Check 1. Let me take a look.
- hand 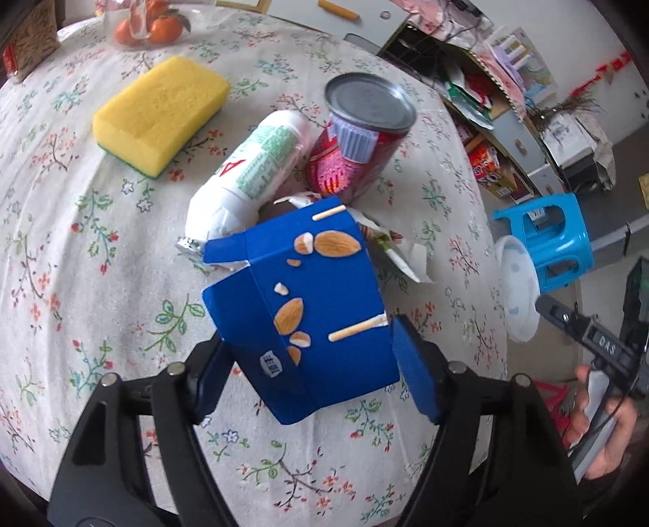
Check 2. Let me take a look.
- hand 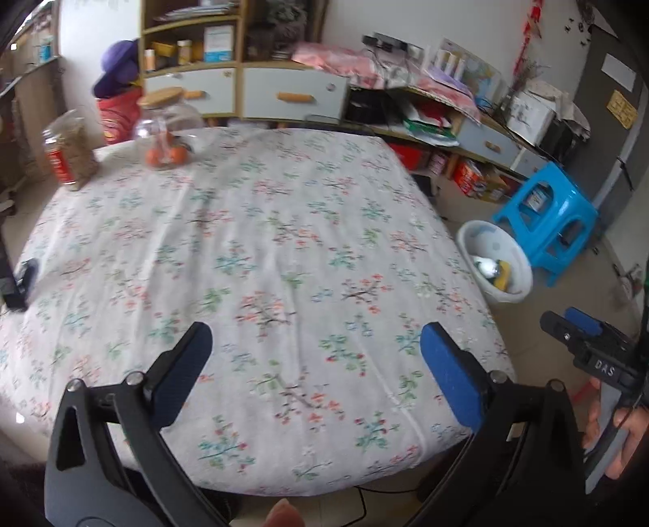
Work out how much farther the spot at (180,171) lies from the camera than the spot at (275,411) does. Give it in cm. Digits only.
17.3

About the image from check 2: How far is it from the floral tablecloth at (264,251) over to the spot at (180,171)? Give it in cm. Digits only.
22.2

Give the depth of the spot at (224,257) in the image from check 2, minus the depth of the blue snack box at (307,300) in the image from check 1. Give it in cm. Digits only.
17.4

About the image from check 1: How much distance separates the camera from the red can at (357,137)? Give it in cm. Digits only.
10.9

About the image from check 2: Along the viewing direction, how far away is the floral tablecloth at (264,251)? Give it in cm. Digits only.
29.0

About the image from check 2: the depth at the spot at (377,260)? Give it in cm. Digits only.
30.7

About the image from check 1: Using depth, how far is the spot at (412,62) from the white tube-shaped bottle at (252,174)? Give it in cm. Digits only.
80.9

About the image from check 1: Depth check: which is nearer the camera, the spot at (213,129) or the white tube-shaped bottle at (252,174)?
white tube-shaped bottle at (252,174)

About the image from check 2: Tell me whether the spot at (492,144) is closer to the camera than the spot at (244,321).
No

